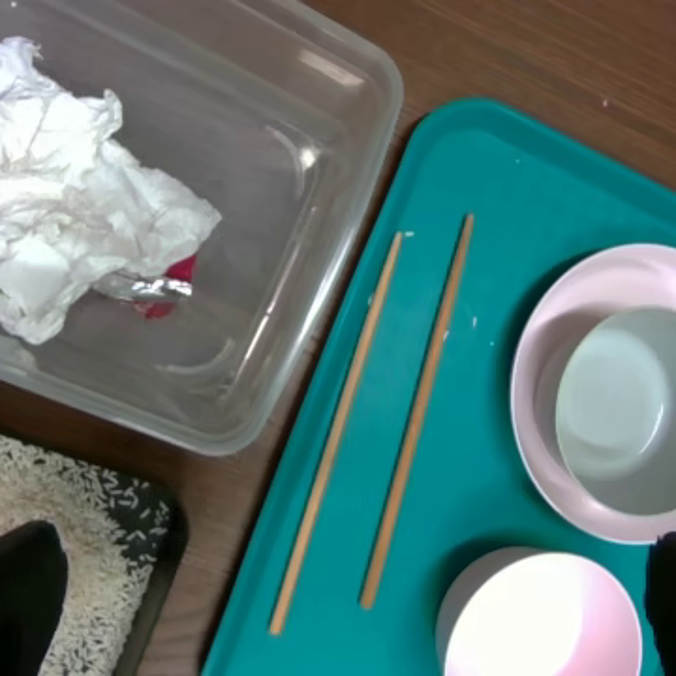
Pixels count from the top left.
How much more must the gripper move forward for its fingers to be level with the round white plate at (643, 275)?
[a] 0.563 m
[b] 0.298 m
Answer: [b]
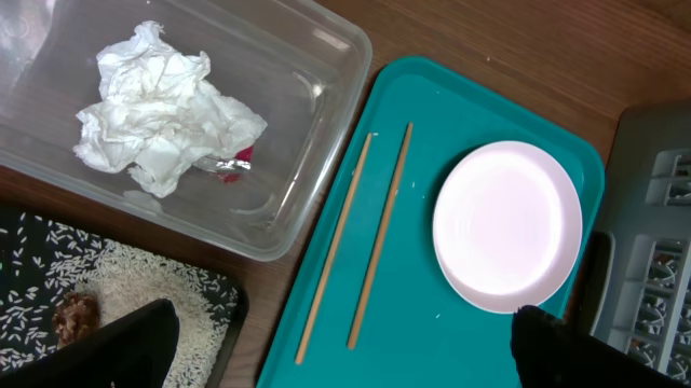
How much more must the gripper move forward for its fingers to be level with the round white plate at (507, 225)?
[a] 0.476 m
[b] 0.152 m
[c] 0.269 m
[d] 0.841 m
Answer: [c]
